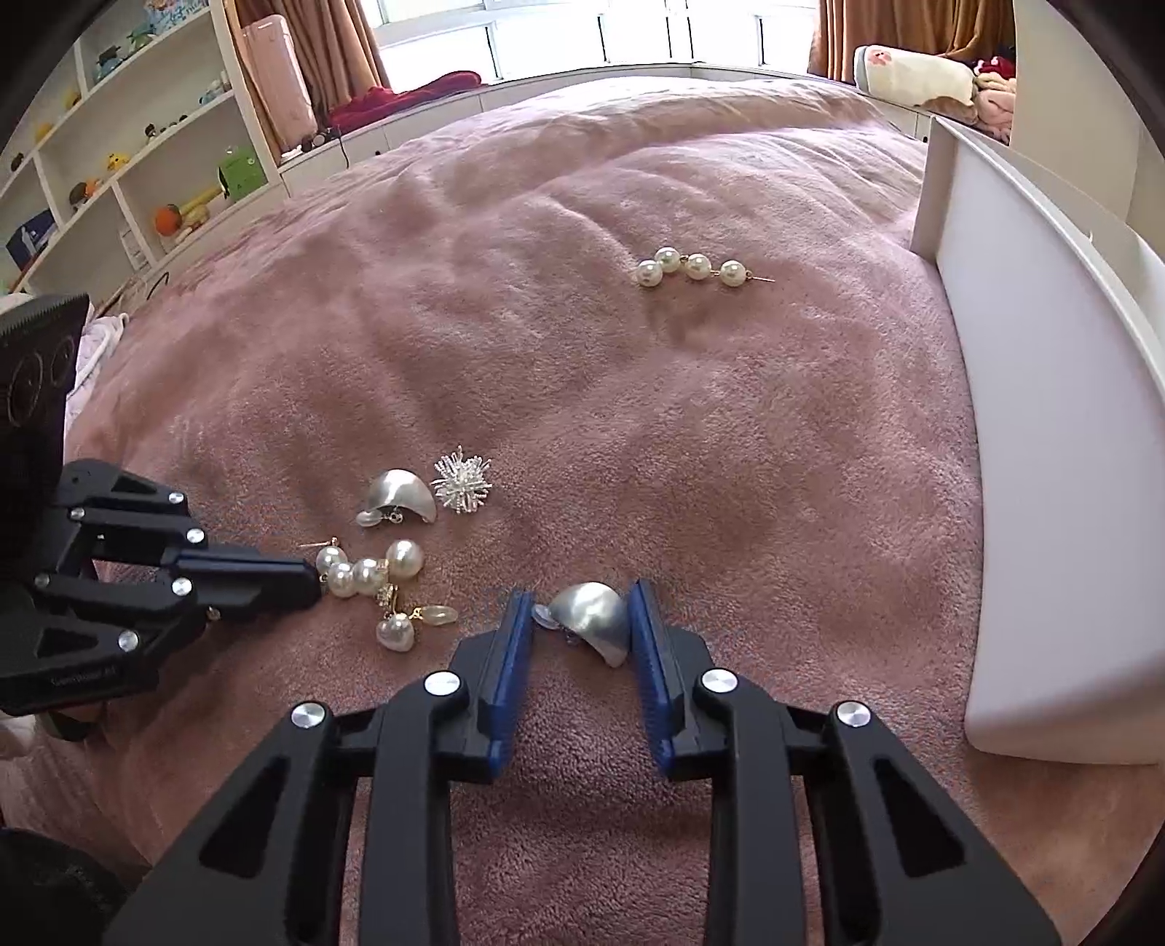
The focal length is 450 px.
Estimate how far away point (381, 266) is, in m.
0.213
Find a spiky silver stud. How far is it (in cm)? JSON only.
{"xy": [461, 479], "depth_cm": 14.2}
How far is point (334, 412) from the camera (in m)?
0.157
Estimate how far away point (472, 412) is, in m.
0.155
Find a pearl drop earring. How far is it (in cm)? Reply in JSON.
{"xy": [397, 629], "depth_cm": 11.5}
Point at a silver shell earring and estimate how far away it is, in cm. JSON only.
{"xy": [594, 611], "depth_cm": 11.0}
